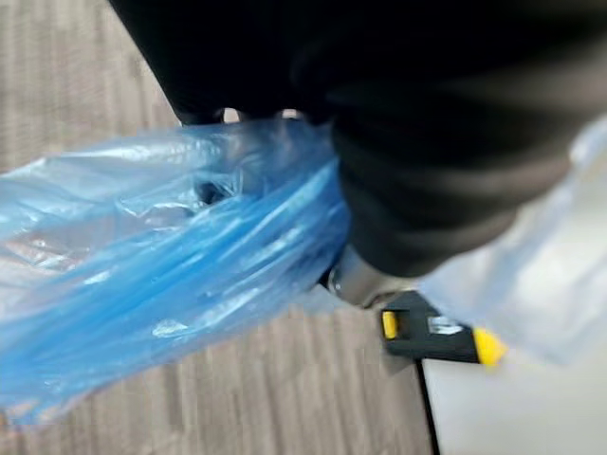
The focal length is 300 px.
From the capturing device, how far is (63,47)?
559mm

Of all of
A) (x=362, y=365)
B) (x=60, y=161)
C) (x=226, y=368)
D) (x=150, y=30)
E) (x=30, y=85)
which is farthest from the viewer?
(x=362, y=365)

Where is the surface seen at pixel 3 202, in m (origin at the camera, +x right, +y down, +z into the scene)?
(-0.091, -0.013, 0.088)

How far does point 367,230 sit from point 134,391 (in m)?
0.65

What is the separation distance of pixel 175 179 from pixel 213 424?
722 millimetres

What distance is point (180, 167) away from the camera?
10.6 cm

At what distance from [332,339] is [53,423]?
0.72 m

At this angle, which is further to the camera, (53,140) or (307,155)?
(53,140)

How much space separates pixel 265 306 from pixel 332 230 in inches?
1.37

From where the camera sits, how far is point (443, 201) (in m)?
0.06

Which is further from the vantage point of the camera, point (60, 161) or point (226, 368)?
point (226, 368)

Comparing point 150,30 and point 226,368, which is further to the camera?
point 226,368

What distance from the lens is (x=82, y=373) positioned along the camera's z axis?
3.28 inches

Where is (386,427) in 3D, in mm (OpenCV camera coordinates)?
(297, 711, 1153)

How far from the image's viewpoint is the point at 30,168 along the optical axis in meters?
0.09

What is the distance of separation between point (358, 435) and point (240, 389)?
546mm

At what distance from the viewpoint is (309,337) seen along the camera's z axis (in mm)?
930

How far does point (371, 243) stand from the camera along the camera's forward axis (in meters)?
0.08

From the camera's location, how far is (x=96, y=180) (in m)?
0.10

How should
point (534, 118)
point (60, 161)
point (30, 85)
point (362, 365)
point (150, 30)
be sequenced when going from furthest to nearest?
point (362, 365) > point (30, 85) > point (60, 161) > point (150, 30) > point (534, 118)

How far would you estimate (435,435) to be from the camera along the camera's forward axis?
60.20 inches

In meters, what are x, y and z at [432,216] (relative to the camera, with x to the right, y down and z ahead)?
(0.027, -0.006, 0.064)

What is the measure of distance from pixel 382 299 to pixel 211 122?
87mm
